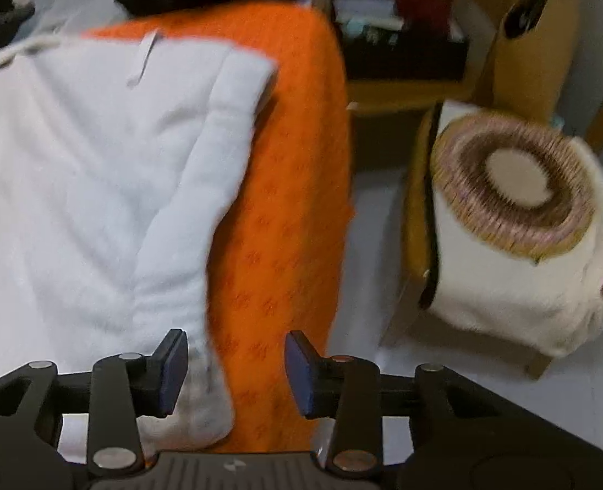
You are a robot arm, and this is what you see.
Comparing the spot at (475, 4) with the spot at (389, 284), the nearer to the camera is the spot at (475, 4).
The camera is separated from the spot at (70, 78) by 390 mm.
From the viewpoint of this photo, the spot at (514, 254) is 635 mm away.
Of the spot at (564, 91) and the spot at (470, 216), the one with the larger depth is the spot at (564, 91).
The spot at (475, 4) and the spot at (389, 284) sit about 791 mm from each other.
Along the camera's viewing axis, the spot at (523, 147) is 745 mm out.
